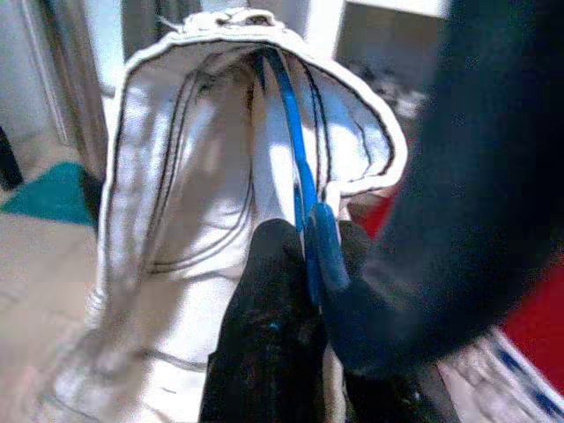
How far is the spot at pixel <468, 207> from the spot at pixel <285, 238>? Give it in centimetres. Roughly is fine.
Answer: ~4 cm.
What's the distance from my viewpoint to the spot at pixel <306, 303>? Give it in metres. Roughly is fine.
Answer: ~0.07 m.
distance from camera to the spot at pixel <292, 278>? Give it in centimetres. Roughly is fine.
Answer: ~7 cm.
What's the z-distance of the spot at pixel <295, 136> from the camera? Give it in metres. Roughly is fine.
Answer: ~0.09 m.
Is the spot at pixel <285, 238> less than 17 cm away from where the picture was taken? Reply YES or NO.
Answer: YES.
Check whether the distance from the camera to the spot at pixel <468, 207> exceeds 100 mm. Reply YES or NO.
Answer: NO.
